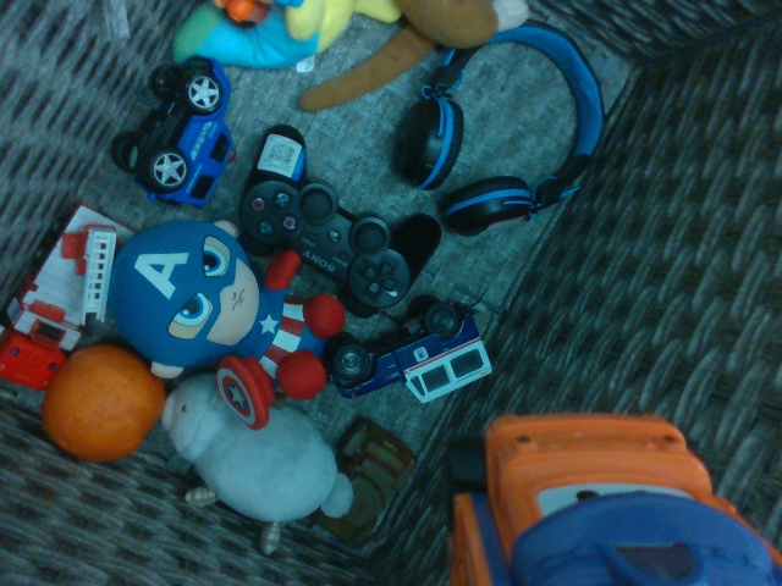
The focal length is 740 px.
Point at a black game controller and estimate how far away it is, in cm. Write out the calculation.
Location: (288, 210)
Edge pixels: (249, 176), (414, 282)
Apparent size = √((414 - 249)² + (282 - 176)²) = 196 px
Physical size ≈ 13.3 cm
Distance from the camera = focal length × physical size / apparent size = 740 × 13.3 / 196 = 50.2 cm
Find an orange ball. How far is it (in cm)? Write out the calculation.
Location: (104, 402)
Edge pixels: (57, 372), (146, 435)
Apparent size = √((146 - 57)² + (435 - 372)²) = 109 px
Physical size ≈ 6.6 cm
Distance from the camera = focal length × physical size / apparent size = 740 × 6.6 / 109 = 44.8 cm
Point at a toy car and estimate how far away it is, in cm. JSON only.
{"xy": [177, 153], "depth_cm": 45.1}
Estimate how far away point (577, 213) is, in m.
0.554
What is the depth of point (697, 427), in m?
0.361
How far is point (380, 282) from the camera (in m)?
0.509
